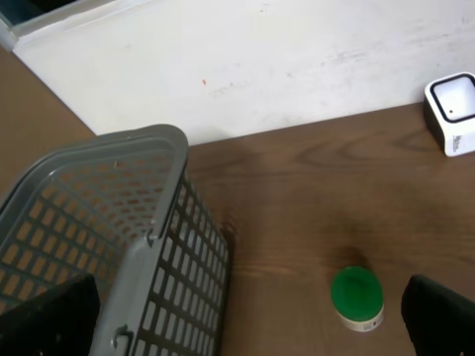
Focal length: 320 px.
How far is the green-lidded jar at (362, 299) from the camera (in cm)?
40.2
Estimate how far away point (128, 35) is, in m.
0.61
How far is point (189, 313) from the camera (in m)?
0.40
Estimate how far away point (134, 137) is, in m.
0.44
